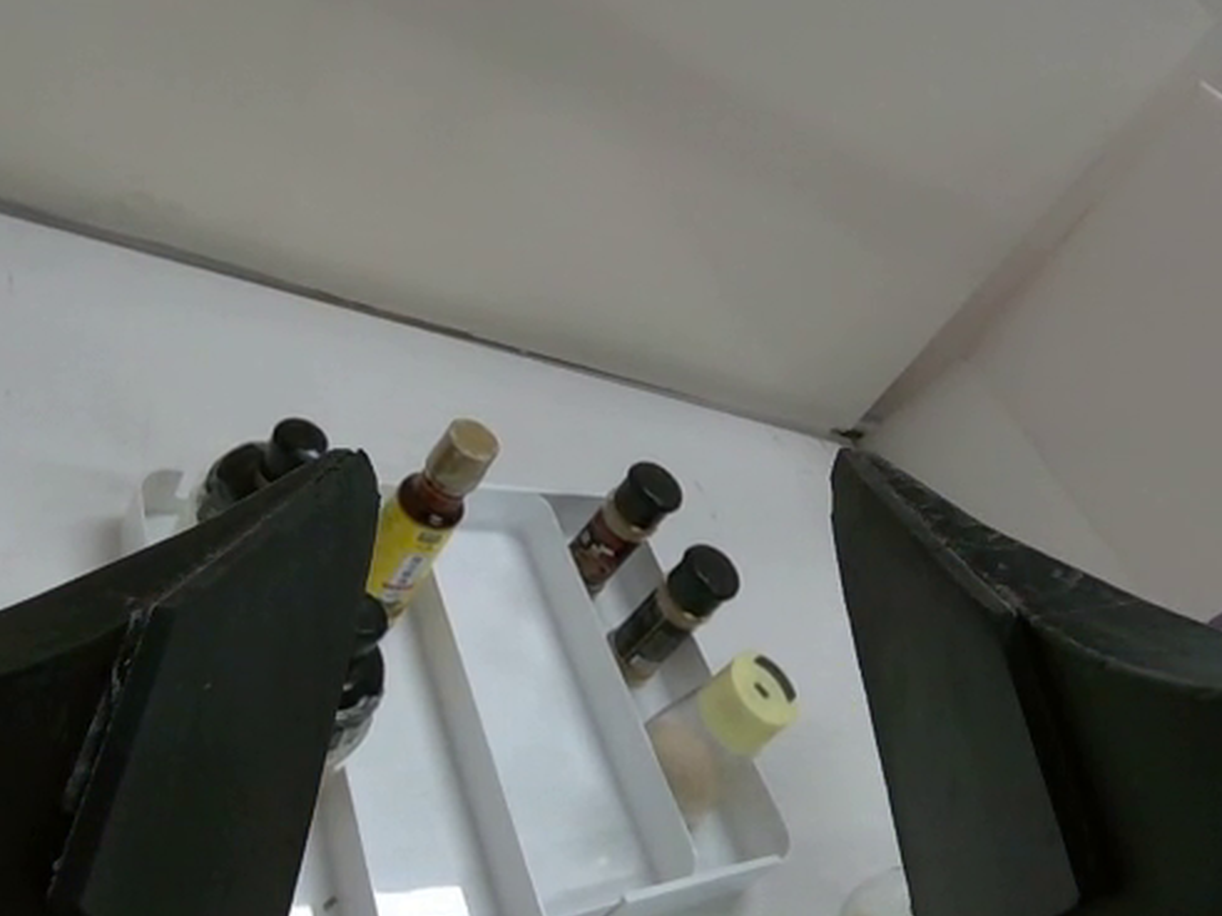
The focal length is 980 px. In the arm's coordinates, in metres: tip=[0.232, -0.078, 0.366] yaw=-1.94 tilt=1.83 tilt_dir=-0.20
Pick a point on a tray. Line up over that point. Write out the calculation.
Tray: pixel (501, 810)
Spot straight below the gripper: below the picture
Gap right in the picture: about 0.144 m
Gap up in the picture: about 0.176 m
Picture right, in the arm's axes = (cos(yaw), sin(yaw)) = (cos(-1.94), sin(-1.94)) = (-0.361, -0.933)
Picture up, in the arm's axes = (-sin(yaw), cos(yaw)) = (0.933, -0.361)
Move = gap right * picture right + gap up * picture up = 0.144 * (-0.361, -0.933) + 0.176 * (0.933, -0.361) = (0.112, -0.198) m
Target = tip + move = (0.232, -0.078) + (0.112, -0.198) = (0.344, -0.276) m
Length of the move = sqrt(0.112^2 + (-0.198)^2) = 0.227 m
Lined up already (within 0.02 m)? 0.227 >= 0.02, so no
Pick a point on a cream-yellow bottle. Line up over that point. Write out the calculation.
Cream-yellow bottle: pixel (419, 521)
Spot straight below the gripper: below the picture
Gap right in the picture: about 0.041 m
Gap up in the picture: about 0.253 m
Picture right, in the arm's axes = (cos(yaw), sin(yaw)) = (cos(-1.94), sin(-1.94)) = (-0.361, -0.933)
Picture up, in the arm's axes = (-sin(yaw), cos(yaw)) = (0.933, -0.361)
Move = gap right * picture right + gap up * picture up = 0.041 * (-0.361, -0.933) + 0.253 * (0.933, -0.361) = (0.221, -0.130) m
Target = tip + move = (0.232, -0.078) + (0.221, -0.130) = (0.453, -0.208) m
Length of the move = sqrt(0.221^2 + (-0.130)^2) = 0.256 m
Lined up already (within 0.02 m)? 0.256 >= 0.02, so no
